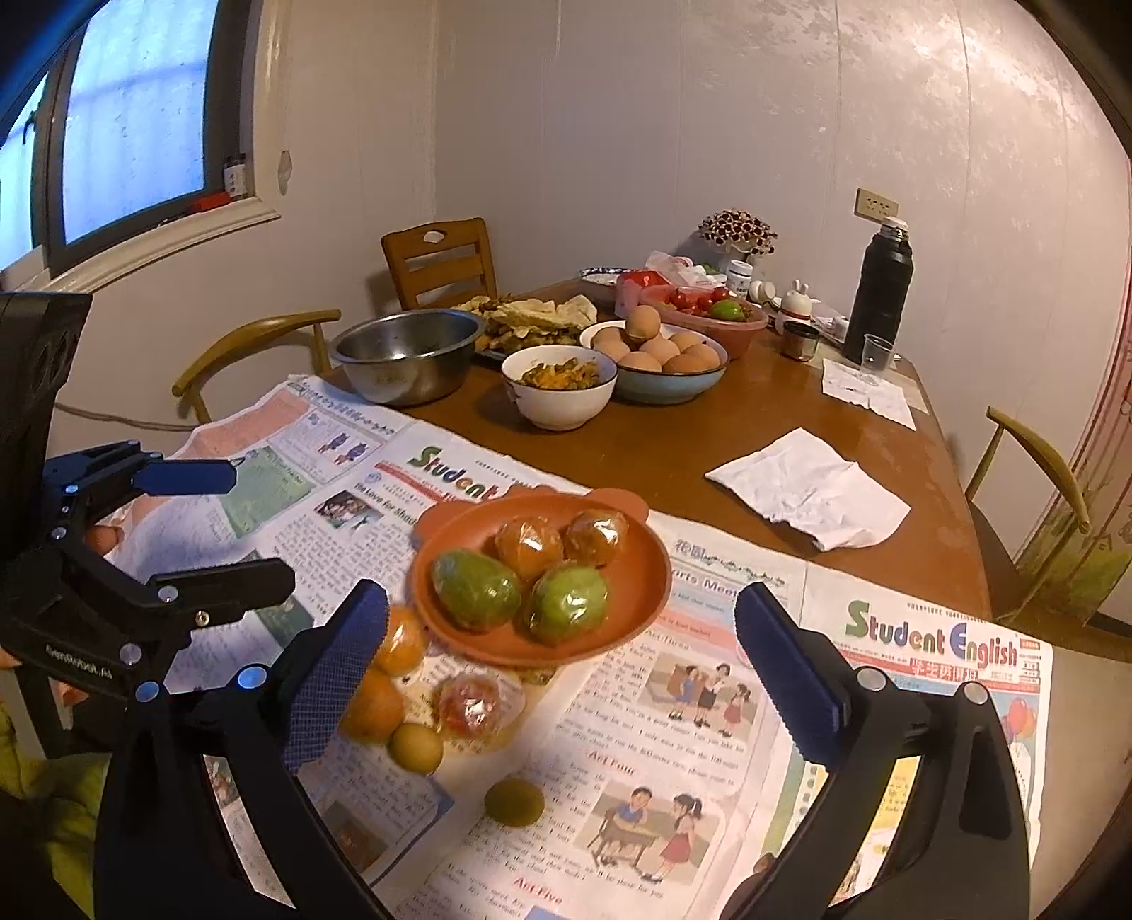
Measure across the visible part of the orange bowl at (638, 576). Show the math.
Physical span ≈ 15.9 cm
Edges: (409, 576), (671, 576)
Apparent span = 671 − 409 = 262 px
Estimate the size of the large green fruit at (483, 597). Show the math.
Physical span ≈ 4.8 cm
Edges: (459, 549), (498, 626)
Apparent span = √((498 − 459)² + (626 − 549)²) = 86 px
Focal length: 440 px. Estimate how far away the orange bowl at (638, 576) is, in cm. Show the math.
Distance from the camera = focal length × physical span ÷ apparent span = 440 × 15.9 ÷ 262 = 26.7 cm
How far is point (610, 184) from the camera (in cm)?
102.8
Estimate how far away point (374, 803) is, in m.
0.15
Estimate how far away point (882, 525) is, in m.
0.32
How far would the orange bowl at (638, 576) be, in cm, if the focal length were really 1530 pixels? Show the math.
Distance from the camera = focal length × physical span ÷ apparent span = 1530 × 15.9 ÷ 262 = 92.9 cm
